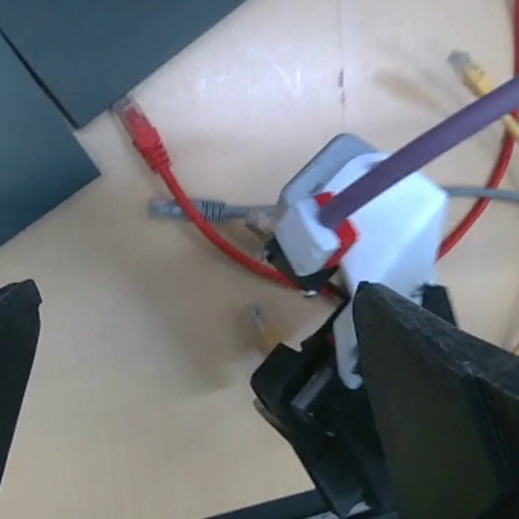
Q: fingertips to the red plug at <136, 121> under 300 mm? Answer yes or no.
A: Yes.
